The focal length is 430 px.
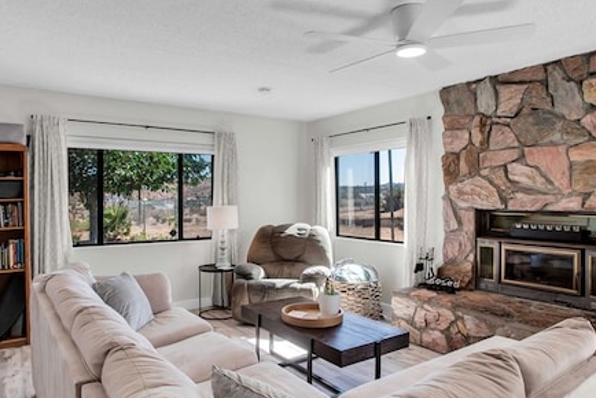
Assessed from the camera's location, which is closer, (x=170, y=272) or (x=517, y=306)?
(x=517, y=306)

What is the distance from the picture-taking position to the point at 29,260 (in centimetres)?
395

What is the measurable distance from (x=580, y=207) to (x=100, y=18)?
11.9ft

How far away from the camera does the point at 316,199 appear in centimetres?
590

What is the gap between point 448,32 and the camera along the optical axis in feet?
9.31

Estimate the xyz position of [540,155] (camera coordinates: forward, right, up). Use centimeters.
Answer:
(362, 202, 36)

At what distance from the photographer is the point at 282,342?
397 cm

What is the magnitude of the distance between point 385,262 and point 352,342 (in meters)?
2.61

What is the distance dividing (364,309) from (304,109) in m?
2.47

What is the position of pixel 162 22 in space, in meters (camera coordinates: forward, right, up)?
(2.73, -0.83, 1.08)

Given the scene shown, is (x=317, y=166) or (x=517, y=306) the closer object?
(x=517, y=306)

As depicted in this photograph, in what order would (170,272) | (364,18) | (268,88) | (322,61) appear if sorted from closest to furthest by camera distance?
(364,18) → (322,61) → (268,88) → (170,272)

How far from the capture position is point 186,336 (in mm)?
2804

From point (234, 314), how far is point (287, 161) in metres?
2.37

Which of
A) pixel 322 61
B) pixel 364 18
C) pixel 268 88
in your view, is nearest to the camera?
pixel 364 18

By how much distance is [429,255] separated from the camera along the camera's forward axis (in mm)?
4454

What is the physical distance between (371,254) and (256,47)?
119 inches

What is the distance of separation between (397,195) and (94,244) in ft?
11.3

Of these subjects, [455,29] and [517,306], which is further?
[517,306]

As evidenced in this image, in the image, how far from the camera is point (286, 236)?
5.36 metres

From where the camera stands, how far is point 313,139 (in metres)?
6.11

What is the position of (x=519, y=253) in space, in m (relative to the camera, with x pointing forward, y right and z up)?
(3.84, 1.98, -0.49)

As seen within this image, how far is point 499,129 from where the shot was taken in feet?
12.8
